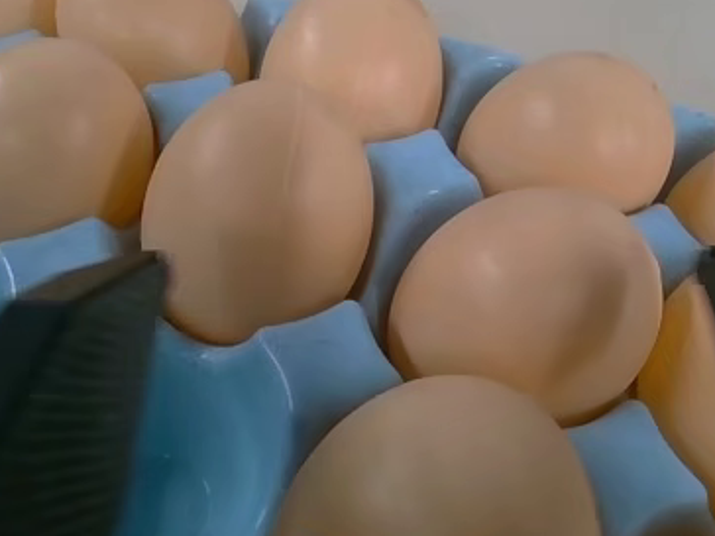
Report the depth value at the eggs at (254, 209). Approximately 13.3 cm.
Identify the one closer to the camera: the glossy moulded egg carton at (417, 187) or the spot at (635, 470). Should be the spot at (635, 470).
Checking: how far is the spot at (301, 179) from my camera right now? That's 13.7 cm.
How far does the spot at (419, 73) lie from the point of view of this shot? About 17.5 cm from the camera.
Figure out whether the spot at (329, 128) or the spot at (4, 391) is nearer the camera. That's the spot at (4, 391).
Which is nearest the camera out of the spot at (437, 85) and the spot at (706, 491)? The spot at (706, 491) sits closer.
